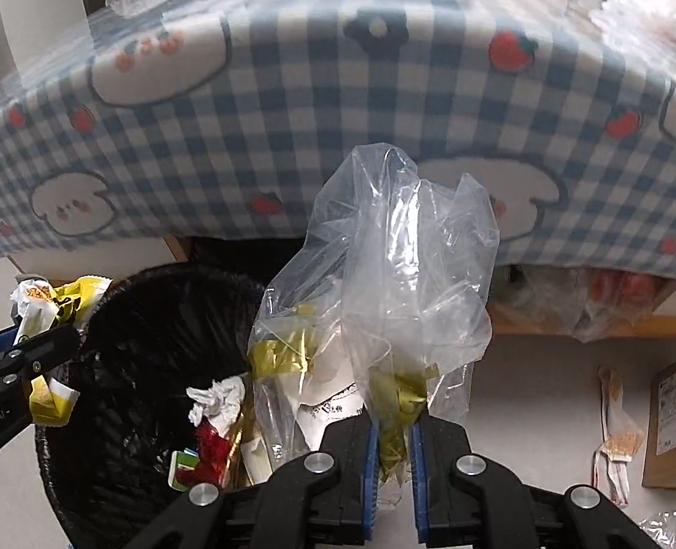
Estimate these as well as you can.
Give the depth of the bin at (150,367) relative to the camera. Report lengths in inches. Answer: Approximately 14.2 inches.
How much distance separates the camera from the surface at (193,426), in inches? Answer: Approximately 15.8 inches.
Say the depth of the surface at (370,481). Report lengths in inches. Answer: Approximately 2.7 inches.
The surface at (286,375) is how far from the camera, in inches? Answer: Approximately 4.7 inches.
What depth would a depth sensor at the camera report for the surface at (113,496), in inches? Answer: Approximately 10.3 inches.
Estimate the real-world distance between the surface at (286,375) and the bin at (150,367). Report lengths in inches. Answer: Approximately 12.4 inches.
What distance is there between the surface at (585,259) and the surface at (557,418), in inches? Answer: Approximately 12.7 inches.
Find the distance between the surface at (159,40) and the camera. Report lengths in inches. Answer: Approximately 6.2 inches.
